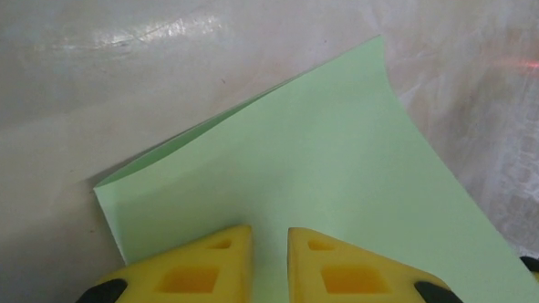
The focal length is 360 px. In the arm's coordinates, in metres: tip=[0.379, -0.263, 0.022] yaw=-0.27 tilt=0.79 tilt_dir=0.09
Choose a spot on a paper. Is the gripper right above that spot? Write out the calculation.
Paper: at (326, 155)
Where the gripper would land: (258, 237)
Error right in the picture ≈ 0.027 m
Error up in the picture ≈ 0.018 m
Picture right, in the arm's axes = (cos(yaw), sin(yaw)) = (cos(-0.27), sin(-0.27)) = (0.964, -0.267)
Picture up, in the arm's axes = (-sin(yaw), cos(yaw)) = (0.267, 0.964)
Move = error right × picture right + error up × picture up = 0.027 × (0.964, -0.267) + 0.018 × (0.267, 0.964) = (0.031, 0.010) m
Target = tip + move = (0.379, -0.263) + (0.031, 0.010) = (0.410, -0.253) m
Length of the move = √(0.031² + 0.010²) = 0.033 m
Lined up (within 0.02 m)? 0.033 ≥ 0.02, so no
